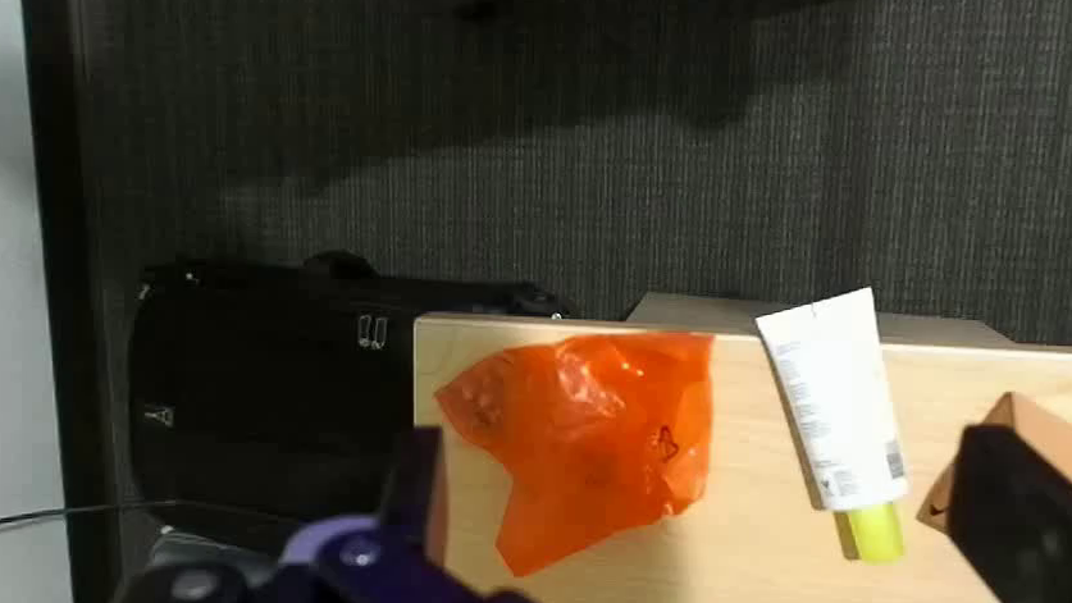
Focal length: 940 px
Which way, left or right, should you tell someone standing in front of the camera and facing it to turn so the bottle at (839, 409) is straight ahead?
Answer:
left
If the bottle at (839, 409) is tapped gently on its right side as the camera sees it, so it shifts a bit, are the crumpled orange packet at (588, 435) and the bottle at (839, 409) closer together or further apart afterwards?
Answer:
closer together
